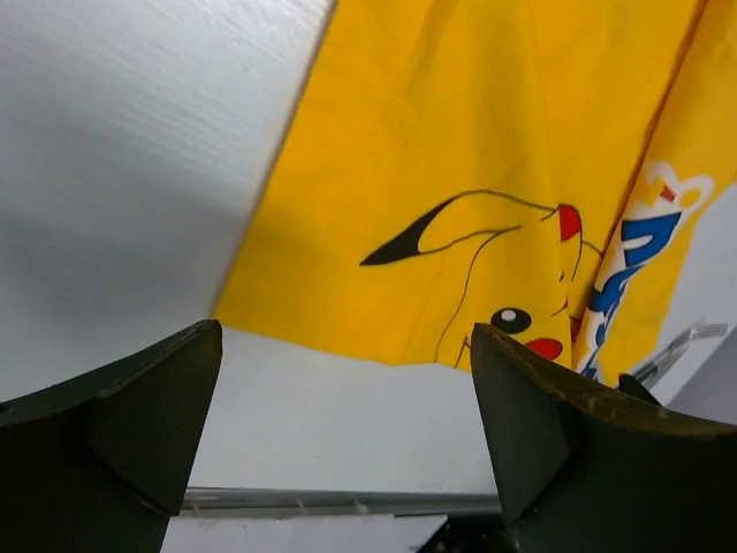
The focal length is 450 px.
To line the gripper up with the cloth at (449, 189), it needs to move 58 mm to the right.
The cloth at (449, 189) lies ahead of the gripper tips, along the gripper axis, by 134 mm.
